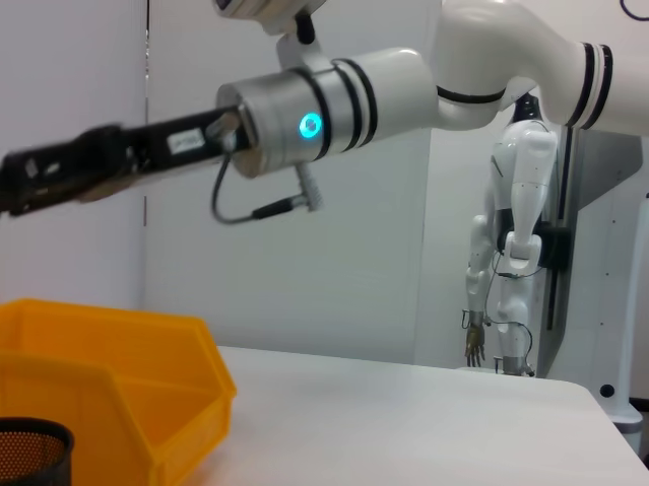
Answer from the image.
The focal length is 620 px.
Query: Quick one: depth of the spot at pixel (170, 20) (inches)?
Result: about 34.2 in
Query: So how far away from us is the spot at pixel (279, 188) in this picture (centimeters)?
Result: about 87.1 cm
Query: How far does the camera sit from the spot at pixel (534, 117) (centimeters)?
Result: about 198.0 cm
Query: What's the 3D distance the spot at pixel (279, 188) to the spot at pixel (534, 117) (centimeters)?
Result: about 136.3 cm
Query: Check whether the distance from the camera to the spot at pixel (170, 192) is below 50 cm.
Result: no
